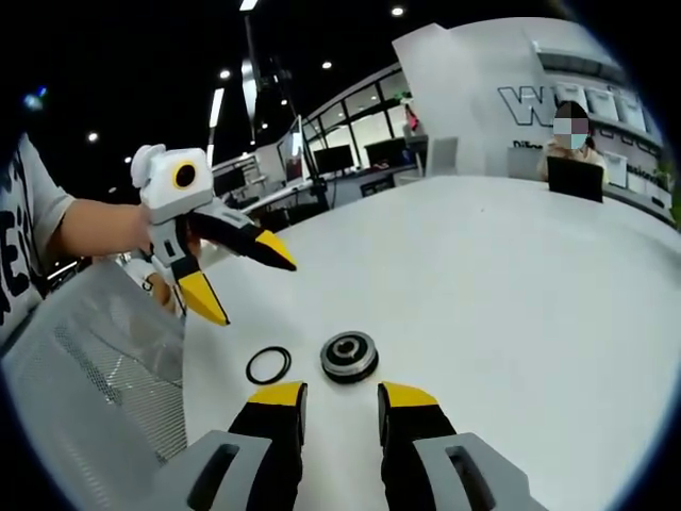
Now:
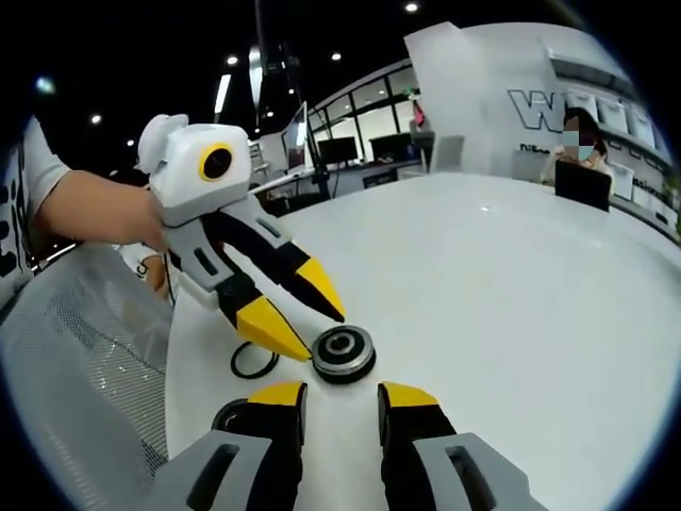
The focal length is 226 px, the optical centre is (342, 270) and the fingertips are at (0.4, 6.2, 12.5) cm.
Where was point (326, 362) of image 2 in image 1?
[333, 364]
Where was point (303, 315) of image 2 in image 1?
[311, 323]
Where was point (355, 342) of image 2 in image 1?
[360, 345]
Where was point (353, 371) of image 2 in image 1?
[357, 371]
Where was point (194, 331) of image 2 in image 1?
[207, 343]
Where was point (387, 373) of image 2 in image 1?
[389, 374]
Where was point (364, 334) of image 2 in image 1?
[367, 339]
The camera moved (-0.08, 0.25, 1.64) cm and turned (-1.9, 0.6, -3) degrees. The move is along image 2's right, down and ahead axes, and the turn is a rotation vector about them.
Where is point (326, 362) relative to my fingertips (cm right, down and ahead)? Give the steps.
In image 1: (333, 364)
Lens distortion: small
With the camera's turn undone = (333, 364) rotated by (1.9, -0.6, 3) degrees = (326, 355)
Disparity in y = 355 − 362 = -7 px, too small to triangulate
Estimated depth ≈ 13.4 cm
Right of the camera ≈ -1.1 cm
Down from the camera ≈ 5.8 cm
Offset = (right, down, depth) − fingertips = (-1.1, 5.8, 13.4) − (0.4, 6.2, 12.5) = (-1.5, -0.4, 0.9) cm
Would closing now pinch that exact spot? maybe
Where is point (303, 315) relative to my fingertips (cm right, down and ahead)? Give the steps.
In image 1: (311, 323)
Lens distortion: small
With the camera's turn undone = (311, 323) rotated by (1.9, -0.6, 3) degrees = (306, 313)
Disparity in x = 306 − 303 = 3 px, too small to triangulate
Estimated depth ≈ 21.0 cm
Right of the camera = (x − centre x) × depth ÷ focal length = (303 − 342) × 21.0 ÷ 226 = -3.6 cm
Down from the camera = (y − centre y) × depth ÷ focal length = (315 − 270) × 21.0 ÷ 226 = 4.2 cm
Offset = (right, down, depth) − fingertips = (-3.6, 4.2, 21.0) − (0.4, 6.2, 12.5) = (-4.0, -2.0, 8.5) cm
Would closing now pinch that exact spot? no
